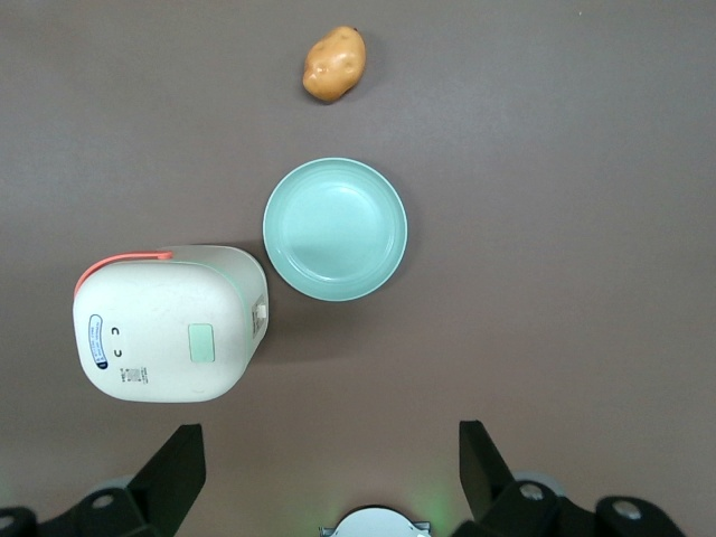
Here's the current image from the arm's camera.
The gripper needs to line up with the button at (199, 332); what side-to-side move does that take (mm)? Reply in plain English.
I'd say 168 millimeters to the left.
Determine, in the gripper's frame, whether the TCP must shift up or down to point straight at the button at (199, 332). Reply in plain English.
It's down in the gripper's frame.
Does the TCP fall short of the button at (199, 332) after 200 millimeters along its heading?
yes
